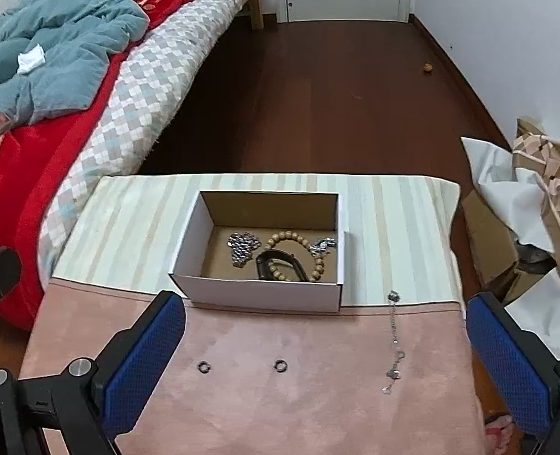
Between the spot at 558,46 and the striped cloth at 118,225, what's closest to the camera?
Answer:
the striped cloth at 118,225
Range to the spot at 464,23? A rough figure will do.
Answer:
roughly 47 in
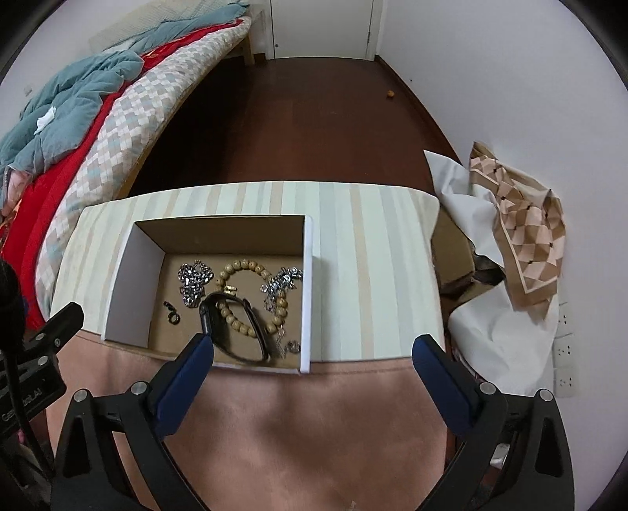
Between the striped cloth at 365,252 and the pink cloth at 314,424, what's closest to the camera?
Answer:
the pink cloth
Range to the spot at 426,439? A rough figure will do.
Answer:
roughly 7 in
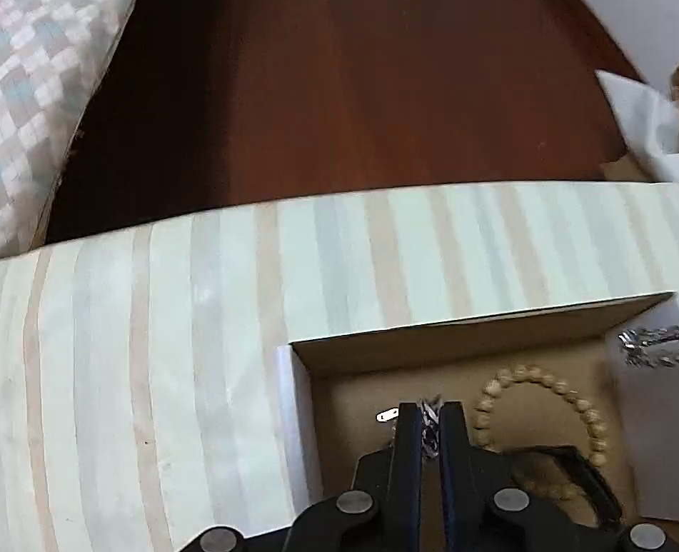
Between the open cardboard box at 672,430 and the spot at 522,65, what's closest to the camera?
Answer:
the open cardboard box at 672,430
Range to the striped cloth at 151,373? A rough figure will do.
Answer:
roughly 9 in
